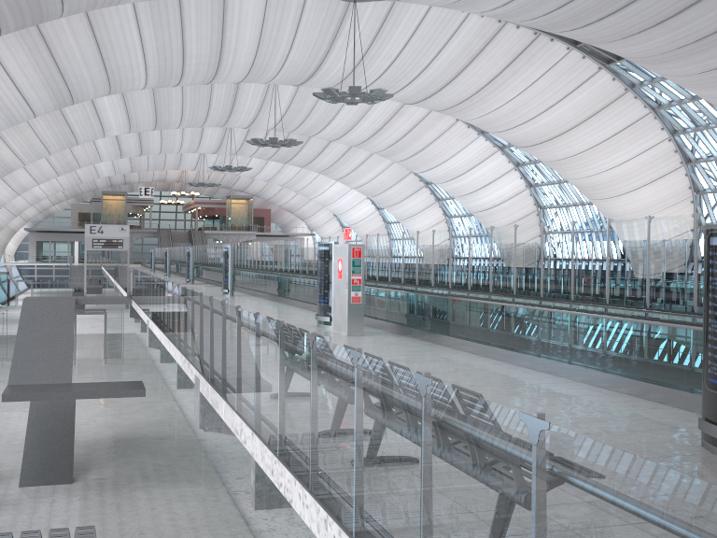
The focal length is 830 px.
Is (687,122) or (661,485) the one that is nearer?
(661,485)

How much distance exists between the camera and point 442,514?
3493 mm

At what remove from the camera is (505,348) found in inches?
500

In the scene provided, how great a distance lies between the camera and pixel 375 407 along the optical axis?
430 centimetres

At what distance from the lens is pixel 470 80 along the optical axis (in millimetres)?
47797

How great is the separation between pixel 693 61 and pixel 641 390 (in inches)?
1183

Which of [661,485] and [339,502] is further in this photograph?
[339,502]

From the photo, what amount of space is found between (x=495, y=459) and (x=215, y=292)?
31.2 metres

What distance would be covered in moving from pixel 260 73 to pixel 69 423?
26.5 metres

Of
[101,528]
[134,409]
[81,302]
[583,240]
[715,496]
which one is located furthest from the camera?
[134,409]

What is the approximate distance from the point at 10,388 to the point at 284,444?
1821 cm

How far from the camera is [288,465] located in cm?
613

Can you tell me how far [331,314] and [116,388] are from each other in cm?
785

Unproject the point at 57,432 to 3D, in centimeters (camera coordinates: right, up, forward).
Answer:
(-939, -511, 2573)

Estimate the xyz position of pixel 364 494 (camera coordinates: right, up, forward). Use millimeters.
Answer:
(32, -1209, 4460)

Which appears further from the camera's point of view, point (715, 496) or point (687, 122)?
point (687, 122)

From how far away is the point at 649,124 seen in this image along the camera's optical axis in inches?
1932

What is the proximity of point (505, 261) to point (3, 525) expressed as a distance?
44.3 ft

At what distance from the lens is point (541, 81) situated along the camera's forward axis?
4745 cm

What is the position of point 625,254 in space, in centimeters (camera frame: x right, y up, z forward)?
(399, 22, 1243)

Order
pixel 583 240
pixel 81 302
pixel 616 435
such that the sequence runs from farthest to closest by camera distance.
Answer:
pixel 81 302, pixel 583 240, pixel 616 435

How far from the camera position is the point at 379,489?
4.23 meters

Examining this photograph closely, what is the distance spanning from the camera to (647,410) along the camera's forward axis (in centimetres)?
877
